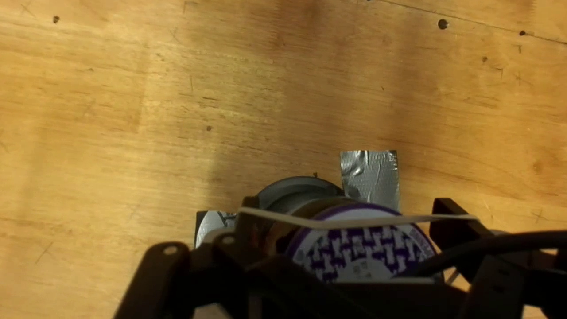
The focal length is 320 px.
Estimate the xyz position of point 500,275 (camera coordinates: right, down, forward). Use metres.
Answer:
(0.058, 0.031, 0.087)

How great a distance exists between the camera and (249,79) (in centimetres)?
26.0

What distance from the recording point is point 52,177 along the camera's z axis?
238 millimetres

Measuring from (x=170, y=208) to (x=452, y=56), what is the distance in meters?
0.267

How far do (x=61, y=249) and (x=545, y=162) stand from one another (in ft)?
1.298

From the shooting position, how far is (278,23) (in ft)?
0.875

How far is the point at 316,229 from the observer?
0.136 m

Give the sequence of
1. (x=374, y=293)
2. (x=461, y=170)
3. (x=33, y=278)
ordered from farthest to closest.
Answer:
(x=461, y=170) > (x=33, y=278) > (x=374, y=293)

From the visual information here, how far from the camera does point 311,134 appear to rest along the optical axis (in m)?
0.262

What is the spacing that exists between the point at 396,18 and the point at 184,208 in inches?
9.31

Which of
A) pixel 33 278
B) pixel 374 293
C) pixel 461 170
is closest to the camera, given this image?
pixel 374 293

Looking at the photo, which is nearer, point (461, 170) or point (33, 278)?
point (33, 278)

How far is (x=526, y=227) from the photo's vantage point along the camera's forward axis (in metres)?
0.276

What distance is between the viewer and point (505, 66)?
0.287 meters

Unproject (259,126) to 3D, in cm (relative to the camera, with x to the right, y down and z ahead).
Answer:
(-2.0, -2.7, 25.8)

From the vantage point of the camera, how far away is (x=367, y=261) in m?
0.136

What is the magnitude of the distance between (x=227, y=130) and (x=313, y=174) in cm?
7.6

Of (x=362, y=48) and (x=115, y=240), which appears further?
(x=362, y=48)

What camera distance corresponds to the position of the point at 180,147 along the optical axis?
25.0cm

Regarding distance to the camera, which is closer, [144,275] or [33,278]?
[144,275]

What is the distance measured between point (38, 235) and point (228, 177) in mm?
141

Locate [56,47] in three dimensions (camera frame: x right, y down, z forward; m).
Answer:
(-0.172, -0.086, 0.246)

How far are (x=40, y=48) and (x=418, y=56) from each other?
0.301 m
